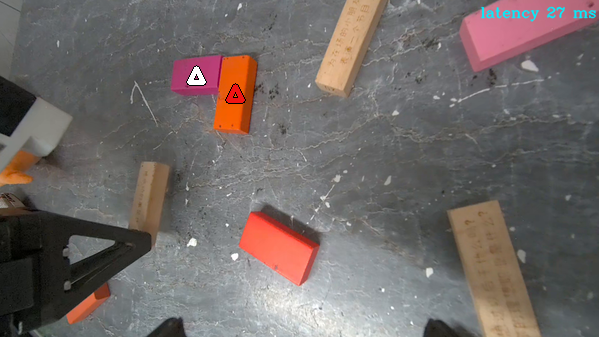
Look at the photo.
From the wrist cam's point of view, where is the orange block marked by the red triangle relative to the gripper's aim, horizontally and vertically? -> Relative to where the gripper currently aims, the orange block marked by the red triangle lies 0.064 metres left and 0.061 metres up.
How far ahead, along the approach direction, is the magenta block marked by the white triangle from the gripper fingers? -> Measured along the approach axis, the fingertips are short of the magenta block marked by the white triangle by 0.187 metres.
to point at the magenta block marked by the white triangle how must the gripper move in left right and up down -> The sideways and vertical offset from the gripper's axis to the magenta block marked by the white triangle is 0.105 metres left and 0.074 metres up.
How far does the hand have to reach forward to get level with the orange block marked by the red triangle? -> The forward offset of the orange block marked by the red triangle from the gripper's fingertips along the tool axis is 0.161 metres.
